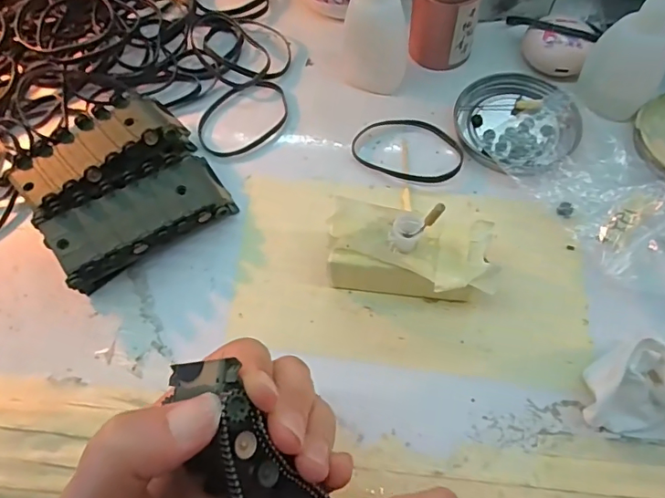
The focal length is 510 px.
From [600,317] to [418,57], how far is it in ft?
0.704

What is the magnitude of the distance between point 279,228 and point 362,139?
3.26 inches

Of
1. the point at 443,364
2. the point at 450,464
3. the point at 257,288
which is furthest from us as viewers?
the point at 257,288

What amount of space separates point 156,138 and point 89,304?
102 millimetres

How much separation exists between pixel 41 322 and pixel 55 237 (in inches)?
1.94

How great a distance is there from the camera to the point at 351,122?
342mm

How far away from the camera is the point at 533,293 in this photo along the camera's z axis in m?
0.276

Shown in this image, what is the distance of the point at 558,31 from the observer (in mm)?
338

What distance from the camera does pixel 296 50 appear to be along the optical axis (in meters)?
0.373

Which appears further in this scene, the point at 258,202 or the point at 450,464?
the point at 258,202

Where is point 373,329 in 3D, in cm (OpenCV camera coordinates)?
(2.2, 4.3, 27.2)

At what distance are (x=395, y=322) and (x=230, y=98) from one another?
0.194 metres

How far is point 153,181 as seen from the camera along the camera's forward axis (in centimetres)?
29.4

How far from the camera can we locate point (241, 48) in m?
0.376

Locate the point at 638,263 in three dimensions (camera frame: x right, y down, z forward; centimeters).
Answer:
(16.9, 0.8, 27.4)

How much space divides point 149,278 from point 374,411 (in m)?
0.146

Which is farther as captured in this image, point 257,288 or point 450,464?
point 257,288

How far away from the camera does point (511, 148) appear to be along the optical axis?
1.036 feet

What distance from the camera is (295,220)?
0.309 m

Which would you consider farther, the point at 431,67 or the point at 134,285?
the point at 431,67

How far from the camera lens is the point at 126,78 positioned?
357mm

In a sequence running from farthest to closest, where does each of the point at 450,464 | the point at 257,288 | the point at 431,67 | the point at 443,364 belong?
the point at 431,67 > the point at 257,288 > the point at 443,364 > the point at 450,464

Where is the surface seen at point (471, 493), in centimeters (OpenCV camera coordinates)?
(6.4, 11.3, 23.2)
